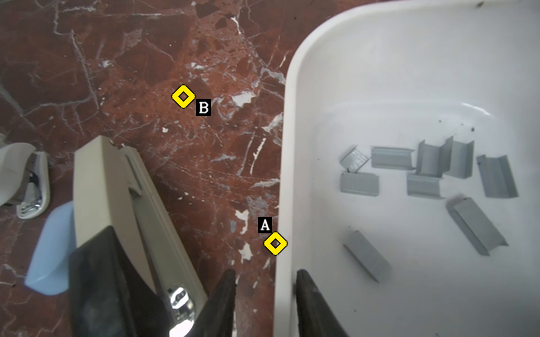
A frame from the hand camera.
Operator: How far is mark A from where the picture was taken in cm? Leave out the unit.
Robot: 13.5
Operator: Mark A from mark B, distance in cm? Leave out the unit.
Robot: 15.6
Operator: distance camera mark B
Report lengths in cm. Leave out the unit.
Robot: 18.8
